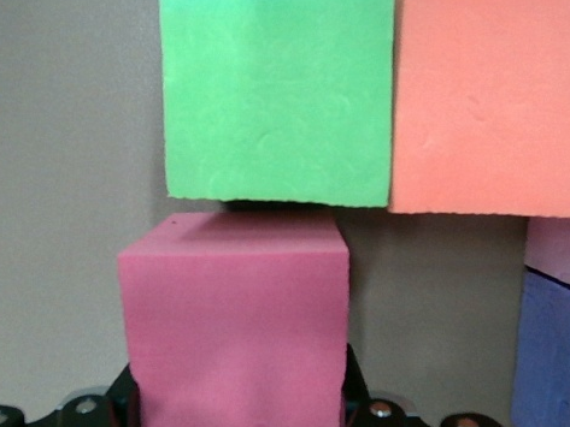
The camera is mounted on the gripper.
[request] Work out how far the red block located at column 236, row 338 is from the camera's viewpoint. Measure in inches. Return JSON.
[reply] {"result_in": 4.7}
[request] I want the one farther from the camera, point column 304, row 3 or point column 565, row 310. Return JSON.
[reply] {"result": "point column 565, row 310"}
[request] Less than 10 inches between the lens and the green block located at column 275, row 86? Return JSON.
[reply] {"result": true}
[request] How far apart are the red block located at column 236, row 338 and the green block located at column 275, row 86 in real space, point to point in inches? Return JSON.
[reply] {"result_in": 2.6}
